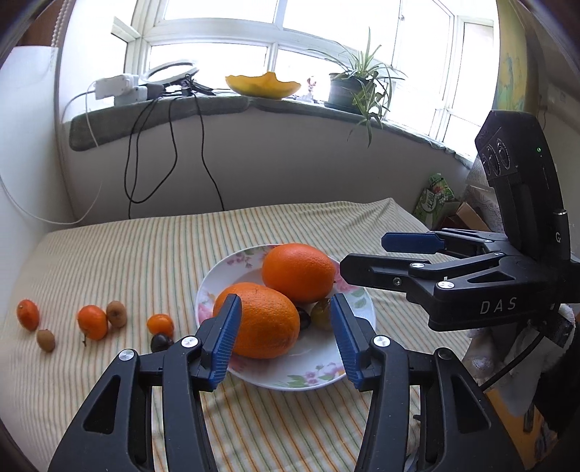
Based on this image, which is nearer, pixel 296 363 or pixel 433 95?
pixel 296 363

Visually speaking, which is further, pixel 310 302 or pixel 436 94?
pixel 436 94

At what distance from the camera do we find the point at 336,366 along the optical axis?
162 millimetres

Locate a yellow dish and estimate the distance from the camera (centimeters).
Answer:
[263, 85], 38.7 centimeters

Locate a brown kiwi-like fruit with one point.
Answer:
(45, 339)

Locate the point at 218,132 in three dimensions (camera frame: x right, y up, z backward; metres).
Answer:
(-0.139, 0.225, -0.411)

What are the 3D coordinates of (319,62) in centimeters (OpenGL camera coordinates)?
(19.7, 103.7, -97.9)

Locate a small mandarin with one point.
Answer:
(28, 314)

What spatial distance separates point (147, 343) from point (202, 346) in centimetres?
15.3

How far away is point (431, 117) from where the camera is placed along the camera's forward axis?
1.433m

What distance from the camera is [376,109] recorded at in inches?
15.55

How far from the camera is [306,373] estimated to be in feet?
0.516

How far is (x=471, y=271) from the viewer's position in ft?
0.256

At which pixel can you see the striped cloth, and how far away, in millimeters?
[144, 254], 263 millimeters

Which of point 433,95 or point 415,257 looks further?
point 433,95

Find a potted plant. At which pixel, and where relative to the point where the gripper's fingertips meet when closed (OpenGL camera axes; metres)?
(357, 82), offset (0.176, 0.422, -0.293)

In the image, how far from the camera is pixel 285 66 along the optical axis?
963 mm

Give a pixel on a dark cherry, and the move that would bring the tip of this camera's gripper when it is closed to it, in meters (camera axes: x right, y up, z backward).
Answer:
(161, 342), offset (-0.109, -0.054, -0.029)

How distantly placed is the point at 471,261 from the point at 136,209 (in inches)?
21.33

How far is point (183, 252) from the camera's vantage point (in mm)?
282

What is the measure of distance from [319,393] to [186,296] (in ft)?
0.565

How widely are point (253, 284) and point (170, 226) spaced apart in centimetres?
22.2

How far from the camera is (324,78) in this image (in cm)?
102.2
